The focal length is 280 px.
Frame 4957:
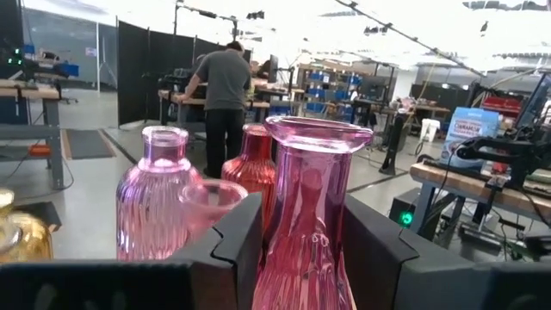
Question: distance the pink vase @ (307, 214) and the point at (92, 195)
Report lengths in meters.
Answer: About 2.80 meters.

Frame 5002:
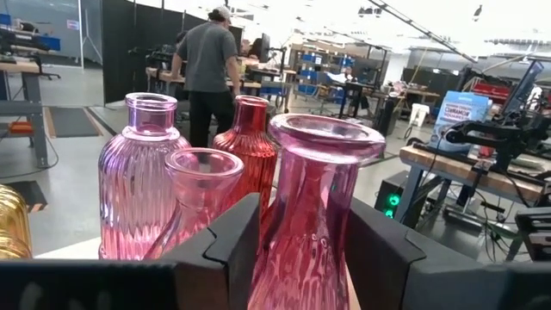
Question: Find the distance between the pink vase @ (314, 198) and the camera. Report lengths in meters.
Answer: About 0.09 meters.

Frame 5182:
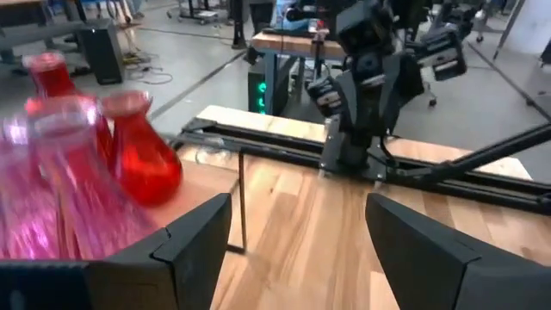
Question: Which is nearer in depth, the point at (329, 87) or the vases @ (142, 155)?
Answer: The vases @ (142, 155).

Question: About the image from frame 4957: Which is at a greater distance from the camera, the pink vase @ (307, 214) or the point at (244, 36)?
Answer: The point at (244, 36).

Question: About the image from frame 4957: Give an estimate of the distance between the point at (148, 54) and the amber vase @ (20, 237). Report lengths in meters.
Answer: About 5.00 meters.

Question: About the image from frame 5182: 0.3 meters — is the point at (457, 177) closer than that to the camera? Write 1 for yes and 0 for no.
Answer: 0

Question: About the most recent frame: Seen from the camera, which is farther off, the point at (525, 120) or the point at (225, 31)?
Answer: The point at (225, 31).

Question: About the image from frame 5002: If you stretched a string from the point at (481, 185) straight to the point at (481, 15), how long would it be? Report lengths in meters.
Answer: About 4.83 meters.

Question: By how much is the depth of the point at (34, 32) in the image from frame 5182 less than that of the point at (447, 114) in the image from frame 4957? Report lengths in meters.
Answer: 2.90 meters.

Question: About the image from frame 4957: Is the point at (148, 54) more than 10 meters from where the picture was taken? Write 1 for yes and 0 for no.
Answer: 0

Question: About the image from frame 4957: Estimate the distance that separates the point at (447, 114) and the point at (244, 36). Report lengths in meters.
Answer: About 4.28 meters.

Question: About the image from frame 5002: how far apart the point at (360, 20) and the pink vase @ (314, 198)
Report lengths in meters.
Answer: About 5.93 meters.

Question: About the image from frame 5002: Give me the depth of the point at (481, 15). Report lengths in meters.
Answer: About 4.53 meters.

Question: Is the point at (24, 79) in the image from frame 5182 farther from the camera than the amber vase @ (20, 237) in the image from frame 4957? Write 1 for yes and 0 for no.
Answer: 1

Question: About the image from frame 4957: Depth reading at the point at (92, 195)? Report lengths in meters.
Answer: About 2.37 meters.

